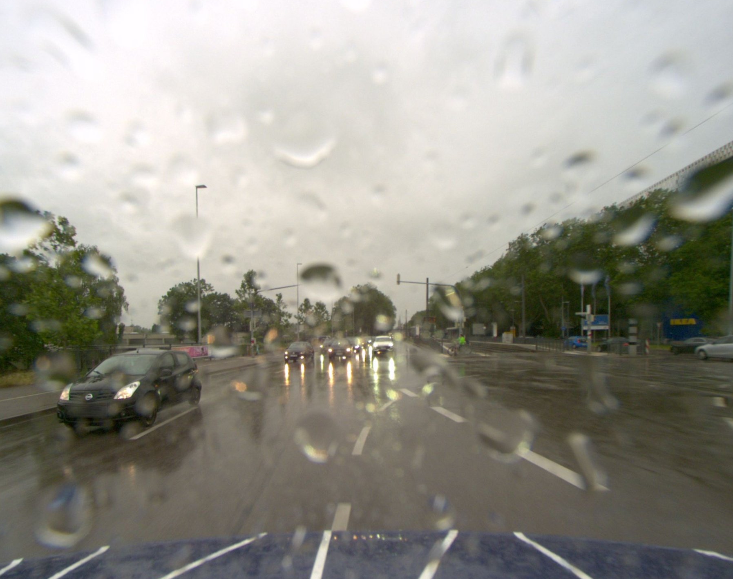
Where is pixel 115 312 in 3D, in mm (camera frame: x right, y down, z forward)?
(-33247, 2914, 45734)

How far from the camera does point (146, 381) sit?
6593mm

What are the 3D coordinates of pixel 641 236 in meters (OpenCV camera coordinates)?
(34.96, -6.29, 53.87)

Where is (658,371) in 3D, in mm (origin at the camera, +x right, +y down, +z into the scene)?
(32311, 9592, 44571)

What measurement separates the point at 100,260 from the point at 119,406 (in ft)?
187

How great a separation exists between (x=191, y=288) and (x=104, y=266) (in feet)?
59.2

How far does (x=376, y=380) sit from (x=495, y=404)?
18.8 ft

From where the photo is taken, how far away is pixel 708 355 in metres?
23.7

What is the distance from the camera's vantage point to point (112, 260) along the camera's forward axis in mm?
52020

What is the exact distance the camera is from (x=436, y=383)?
1293 cm

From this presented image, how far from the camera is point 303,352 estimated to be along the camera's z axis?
26.0m

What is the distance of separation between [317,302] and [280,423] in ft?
225

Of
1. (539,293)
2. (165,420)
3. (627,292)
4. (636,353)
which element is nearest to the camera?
(165,420)

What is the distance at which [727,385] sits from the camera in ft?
39.8

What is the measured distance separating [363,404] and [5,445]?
7.16 meters

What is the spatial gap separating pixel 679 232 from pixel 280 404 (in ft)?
197

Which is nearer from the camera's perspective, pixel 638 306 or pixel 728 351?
pixel 728 351

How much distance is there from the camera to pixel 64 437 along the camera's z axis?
5.91 m

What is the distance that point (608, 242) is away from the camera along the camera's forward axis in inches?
2307

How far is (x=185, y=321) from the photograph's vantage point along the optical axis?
67.3 metres

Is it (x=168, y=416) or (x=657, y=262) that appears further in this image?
(x=657, y=262)

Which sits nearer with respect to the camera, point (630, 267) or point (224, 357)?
point (224, 357)

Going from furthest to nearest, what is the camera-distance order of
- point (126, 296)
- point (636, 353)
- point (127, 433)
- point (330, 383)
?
point (126, 296), point (636, 353), point (330, 383), point (127, 433)
